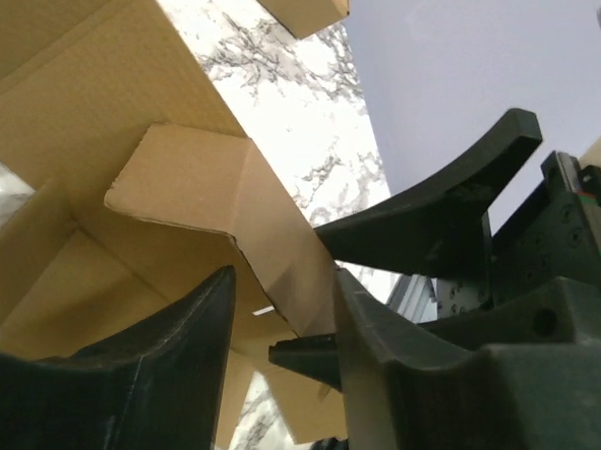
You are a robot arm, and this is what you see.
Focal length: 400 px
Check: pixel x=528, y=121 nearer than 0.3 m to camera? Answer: Yes.
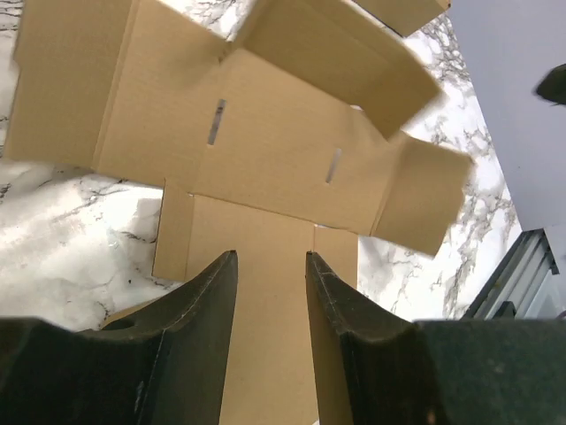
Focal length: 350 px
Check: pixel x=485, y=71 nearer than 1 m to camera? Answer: Yes.
